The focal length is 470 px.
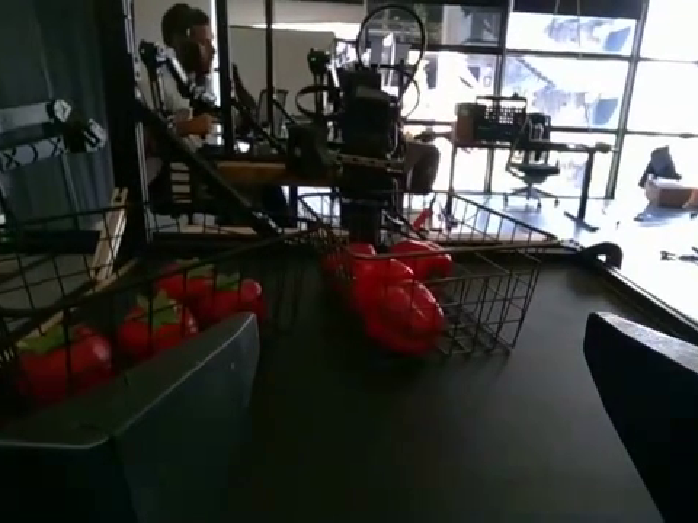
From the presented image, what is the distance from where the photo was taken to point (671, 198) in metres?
3.632

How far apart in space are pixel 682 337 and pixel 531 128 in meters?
3.098

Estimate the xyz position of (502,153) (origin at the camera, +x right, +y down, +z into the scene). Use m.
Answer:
(1.186, -0.838, 3.563)

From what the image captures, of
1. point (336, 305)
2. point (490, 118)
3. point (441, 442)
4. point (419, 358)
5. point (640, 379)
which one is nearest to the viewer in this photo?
point (640, 379)

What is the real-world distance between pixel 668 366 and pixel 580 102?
4.283 meters

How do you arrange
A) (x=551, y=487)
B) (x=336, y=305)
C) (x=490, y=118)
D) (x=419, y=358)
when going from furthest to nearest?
(x=490, y=118), (x=336, y=305), (x=419, y=358), (x=551, y=487)

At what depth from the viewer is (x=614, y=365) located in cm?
9.2

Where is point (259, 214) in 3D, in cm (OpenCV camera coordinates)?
(-12.3, -6.6, 67.0)

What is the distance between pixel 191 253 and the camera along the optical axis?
2.350 ft

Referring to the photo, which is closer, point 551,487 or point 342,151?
point 551,487

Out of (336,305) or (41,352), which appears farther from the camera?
(336,305)

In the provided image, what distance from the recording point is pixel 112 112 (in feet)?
2.131

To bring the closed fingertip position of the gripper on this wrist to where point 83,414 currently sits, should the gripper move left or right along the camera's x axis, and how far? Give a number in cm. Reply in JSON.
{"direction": "left", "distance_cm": 5.5}

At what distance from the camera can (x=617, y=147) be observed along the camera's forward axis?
3744 millimetres

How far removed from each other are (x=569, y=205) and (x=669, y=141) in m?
1.033

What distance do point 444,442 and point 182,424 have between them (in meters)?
0.297

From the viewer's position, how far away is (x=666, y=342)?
3.26 inches

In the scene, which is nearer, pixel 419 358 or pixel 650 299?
pixel 419 358

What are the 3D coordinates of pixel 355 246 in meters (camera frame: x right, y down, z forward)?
(0.009, -0.019, 0.572)

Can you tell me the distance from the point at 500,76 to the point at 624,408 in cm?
415.1

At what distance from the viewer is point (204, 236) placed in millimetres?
733

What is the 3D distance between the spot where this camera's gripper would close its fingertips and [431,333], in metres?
0.351

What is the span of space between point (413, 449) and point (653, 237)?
12.171 ft

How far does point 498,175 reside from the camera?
3610 millimetres

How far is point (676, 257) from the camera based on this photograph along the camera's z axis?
3.087 meters

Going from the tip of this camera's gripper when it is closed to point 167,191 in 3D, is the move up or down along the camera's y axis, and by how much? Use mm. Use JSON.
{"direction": "up", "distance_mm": 118}

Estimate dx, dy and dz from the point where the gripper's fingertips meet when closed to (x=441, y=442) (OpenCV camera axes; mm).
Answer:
(47, 113, 231)
